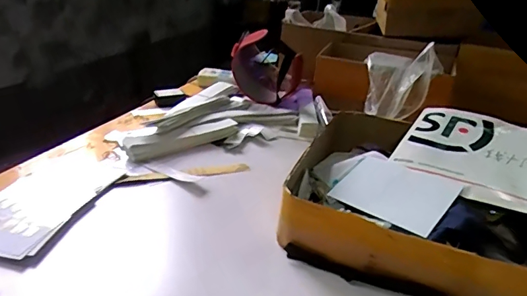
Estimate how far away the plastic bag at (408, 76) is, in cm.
99.4
